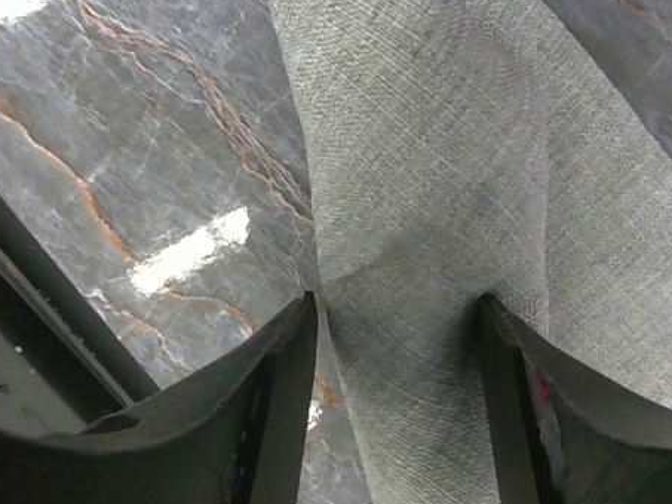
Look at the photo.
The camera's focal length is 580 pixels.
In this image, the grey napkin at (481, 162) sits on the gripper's right.
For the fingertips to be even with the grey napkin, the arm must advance 10 mm.
